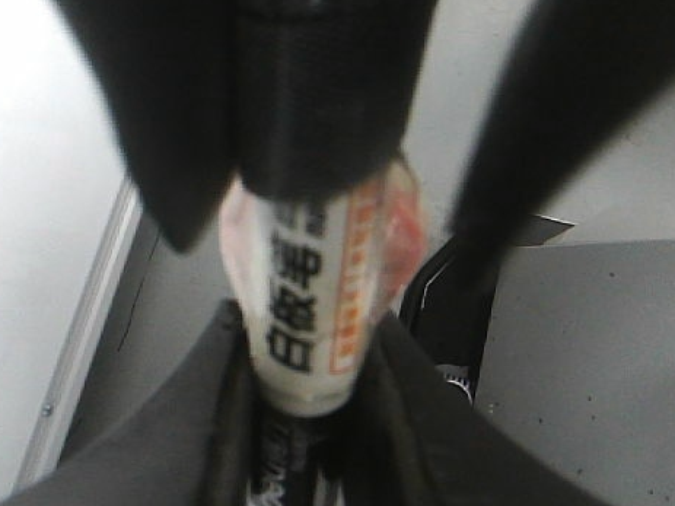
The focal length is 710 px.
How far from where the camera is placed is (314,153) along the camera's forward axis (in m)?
0.07

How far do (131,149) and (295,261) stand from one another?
0.89 inches

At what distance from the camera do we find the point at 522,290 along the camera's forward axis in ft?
2.63

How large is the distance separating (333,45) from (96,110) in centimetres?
29.3

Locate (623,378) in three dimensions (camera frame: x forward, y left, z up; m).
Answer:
(0.584, -0.223, -0.097)

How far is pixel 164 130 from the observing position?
0.232 ft

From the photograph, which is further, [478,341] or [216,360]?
[478,341]

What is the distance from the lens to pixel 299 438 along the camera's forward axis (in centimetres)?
10.7

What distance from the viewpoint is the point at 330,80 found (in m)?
0.07

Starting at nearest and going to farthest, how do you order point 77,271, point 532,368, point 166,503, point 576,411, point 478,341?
1. point 166,503
2. point 77,271
3. point 576,411
4. point 532,368
5. point 478,341

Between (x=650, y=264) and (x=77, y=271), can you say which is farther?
(x=650, y=264)

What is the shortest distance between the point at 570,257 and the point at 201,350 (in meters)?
0.65

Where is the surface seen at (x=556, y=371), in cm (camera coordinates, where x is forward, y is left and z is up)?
(68.4, -20.1, -10.8)

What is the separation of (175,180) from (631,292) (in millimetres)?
580

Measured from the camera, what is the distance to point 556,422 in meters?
0.66

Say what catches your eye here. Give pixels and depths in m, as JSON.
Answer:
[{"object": "barrel", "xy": [299, 298], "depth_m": 0.087}]

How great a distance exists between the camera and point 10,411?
12.84 inches

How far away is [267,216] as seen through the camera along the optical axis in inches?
3.16
